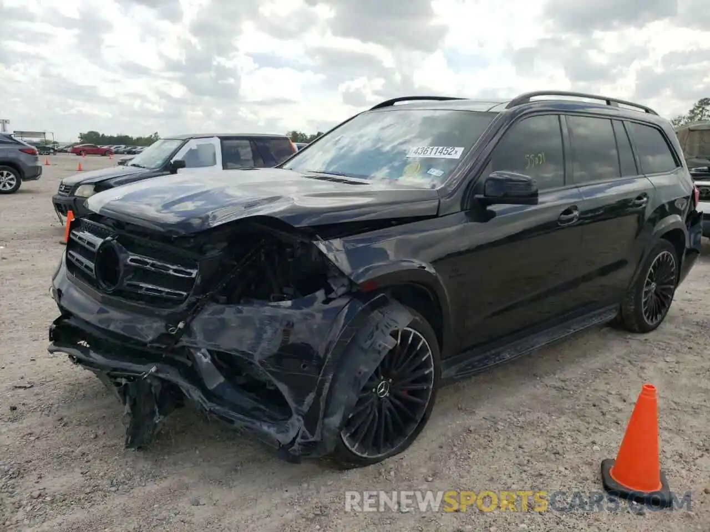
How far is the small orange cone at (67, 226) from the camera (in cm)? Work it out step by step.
Endpoints: (70, 209), (65, 244)
Physical span ≈ 21.9 cm
Span in pixels = √((70 - 65)² + (244 - 209)²) = 35 px
Focal length ≈ 620 px
Distance from the camera = focal length · physical span / span in pixels = 620 · 21.9 / 35 = 387.9 cm
